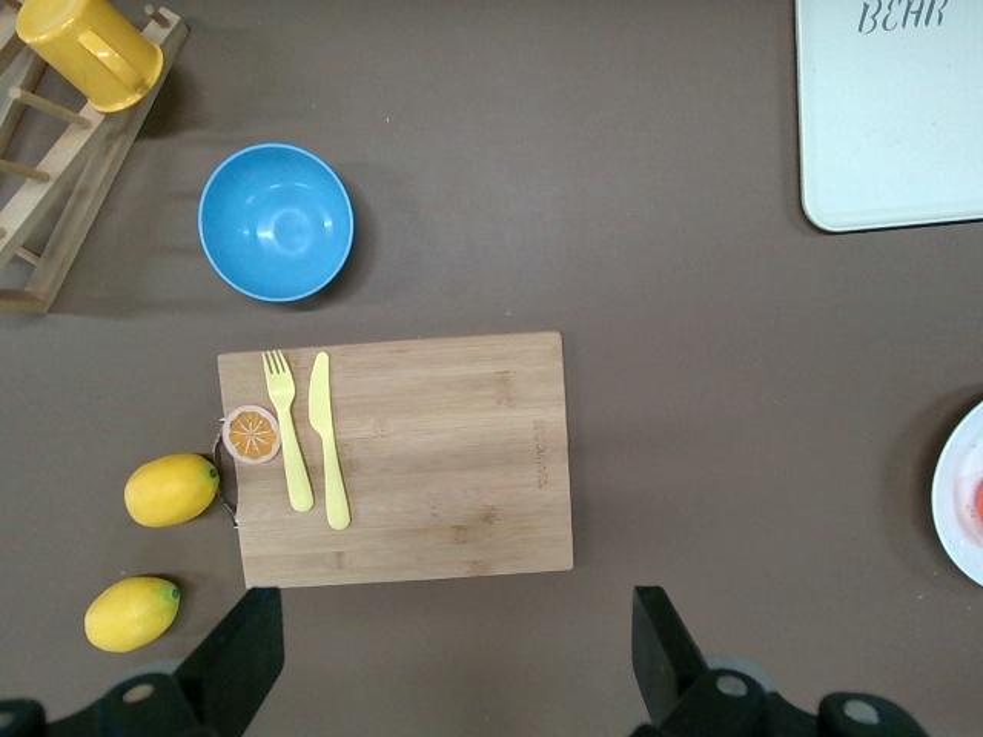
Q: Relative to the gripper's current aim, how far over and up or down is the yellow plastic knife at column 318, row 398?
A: It needs 160 mm to the left and 5 mm up.
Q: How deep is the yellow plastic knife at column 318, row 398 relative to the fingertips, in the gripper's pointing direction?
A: Roughly 404 mm ahead of the tips.
